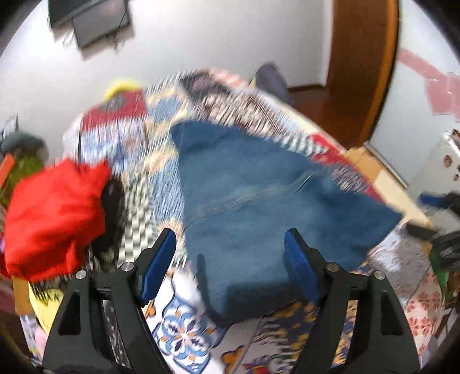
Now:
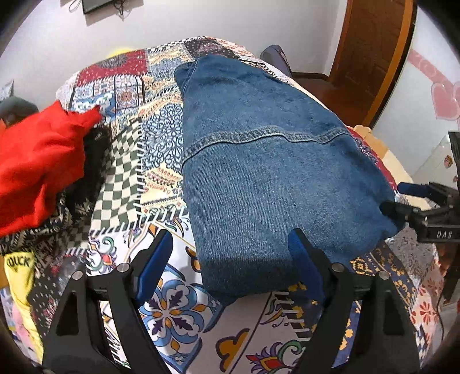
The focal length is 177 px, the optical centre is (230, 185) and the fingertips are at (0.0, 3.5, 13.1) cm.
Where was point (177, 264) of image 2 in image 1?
[191, 300]
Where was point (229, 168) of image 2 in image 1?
[216, 234]
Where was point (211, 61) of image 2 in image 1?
[195, 125]
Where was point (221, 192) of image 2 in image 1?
[213, 252]
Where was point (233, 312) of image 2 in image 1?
[233, 333]
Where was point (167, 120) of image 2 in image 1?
[170, 178]
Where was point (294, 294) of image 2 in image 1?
[279, 320]
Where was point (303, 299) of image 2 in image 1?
[287, 323]
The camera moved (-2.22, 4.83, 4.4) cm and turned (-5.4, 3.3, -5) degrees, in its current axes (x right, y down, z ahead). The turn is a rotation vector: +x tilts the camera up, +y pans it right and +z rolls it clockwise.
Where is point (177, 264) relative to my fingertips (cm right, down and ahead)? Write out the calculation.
Match in image 1: (191, 300)
Lens distortion: too large to triangulate
Depth by eye ≈ 15.2 cm
Right of the camera ≈ -5.0 cm
Down from the camera ≈ 7.5 cm
Offset = (right, down, depth) − fingertips = (-5.0, 7.5, 15.2) − (0.0, 3.5, 13.1) = (-5.0, 4.0, 2.1) cm
Between the fingers? no
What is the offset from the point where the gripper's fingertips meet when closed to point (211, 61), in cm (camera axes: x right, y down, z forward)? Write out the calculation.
Match in image 1: (195, 125)
Lens distortion: too large to triangulate
Depth by eye ≈ 19.6 cm
Right of the camera ≈ -2.5 cm
Down from the camera ≈ -16.8 cm
Offset = (right, down, depth) − fingertips = (-2.5, -16.8, 19.6) − (0.0, 3.5, 13.1) = (-2.5, -20.3, 6.5) cm
Between the fingers? no
